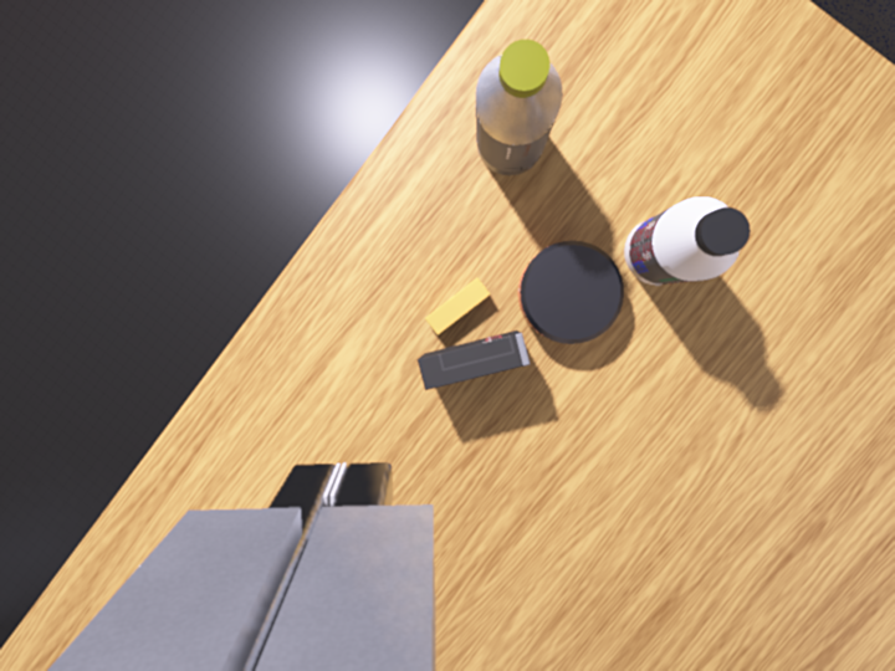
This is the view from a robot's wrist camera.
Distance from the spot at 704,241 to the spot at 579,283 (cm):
12.4 cm
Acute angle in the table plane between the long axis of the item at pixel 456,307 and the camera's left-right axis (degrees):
38 degrees
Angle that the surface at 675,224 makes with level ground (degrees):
61 degrees
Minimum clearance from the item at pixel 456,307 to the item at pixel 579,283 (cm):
2.4 cm
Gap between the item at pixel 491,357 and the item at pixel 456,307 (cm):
1.3 cm
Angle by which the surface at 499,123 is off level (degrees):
64 degrees
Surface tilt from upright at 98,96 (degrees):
90 degrees
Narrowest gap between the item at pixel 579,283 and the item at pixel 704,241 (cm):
1.5 cm
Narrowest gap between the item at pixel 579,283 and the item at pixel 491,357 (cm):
1.1 cm
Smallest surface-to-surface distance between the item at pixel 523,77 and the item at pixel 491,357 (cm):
13.4 cm
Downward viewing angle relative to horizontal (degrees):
86 degrees
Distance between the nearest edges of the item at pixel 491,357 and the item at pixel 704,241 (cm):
11.0 cm
